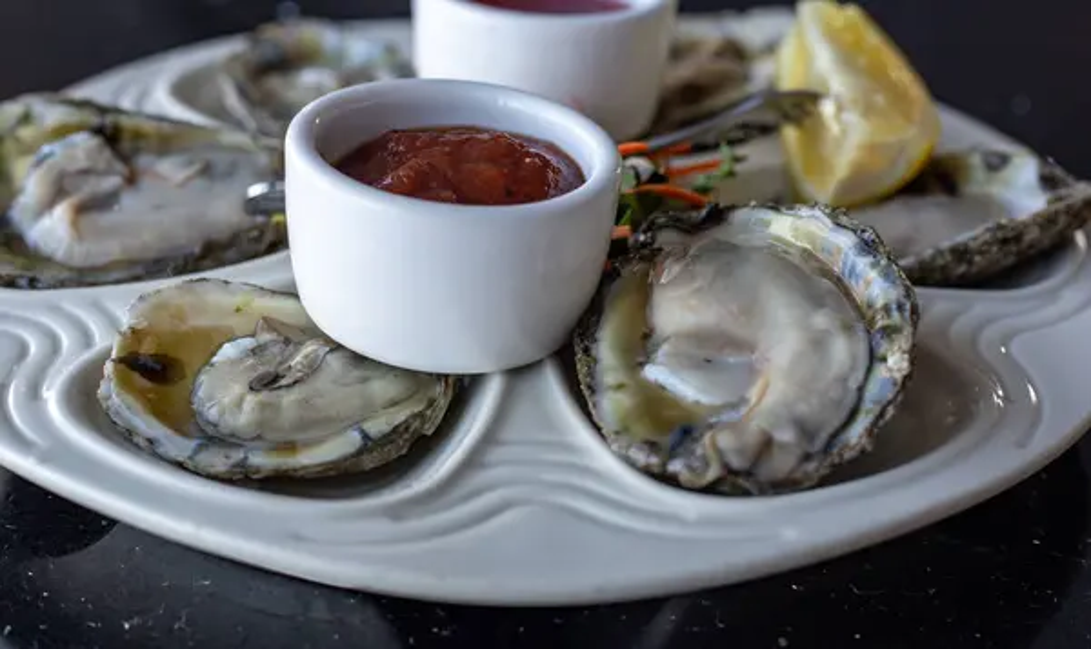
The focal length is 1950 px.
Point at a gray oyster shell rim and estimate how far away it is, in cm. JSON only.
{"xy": [242, 453], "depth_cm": 35.5}
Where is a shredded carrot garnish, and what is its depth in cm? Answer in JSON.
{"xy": [673, 193], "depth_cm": 42.8}
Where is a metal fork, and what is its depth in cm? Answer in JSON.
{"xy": [708, 129], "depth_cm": 48.1}
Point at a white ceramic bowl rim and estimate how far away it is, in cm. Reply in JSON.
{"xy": [464, 93], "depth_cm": 39.7}
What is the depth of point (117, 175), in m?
0.44
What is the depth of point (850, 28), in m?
0.48
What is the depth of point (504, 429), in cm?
37.2
